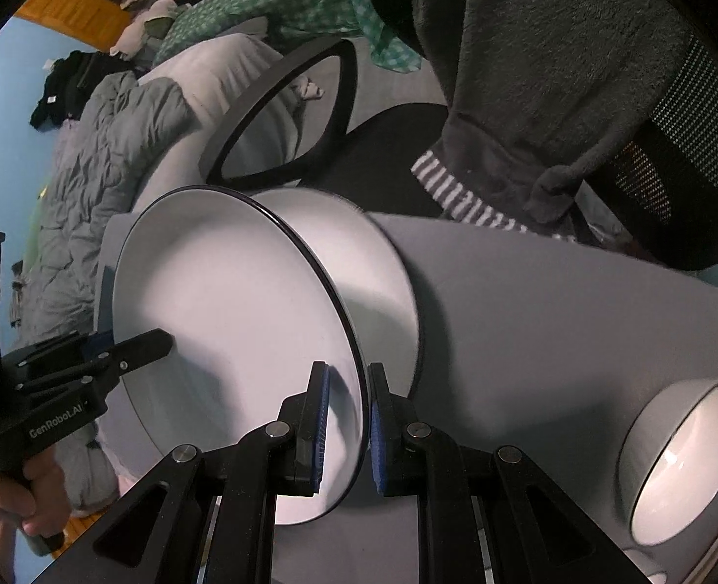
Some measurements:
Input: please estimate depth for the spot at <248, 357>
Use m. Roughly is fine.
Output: 0.14
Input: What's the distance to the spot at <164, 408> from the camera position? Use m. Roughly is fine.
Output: 0.14
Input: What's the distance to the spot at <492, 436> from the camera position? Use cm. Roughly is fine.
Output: 15
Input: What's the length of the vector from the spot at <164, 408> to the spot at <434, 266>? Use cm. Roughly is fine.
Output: 18
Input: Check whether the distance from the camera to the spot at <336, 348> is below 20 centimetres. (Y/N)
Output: Y
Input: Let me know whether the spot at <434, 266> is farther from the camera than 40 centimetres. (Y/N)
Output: N
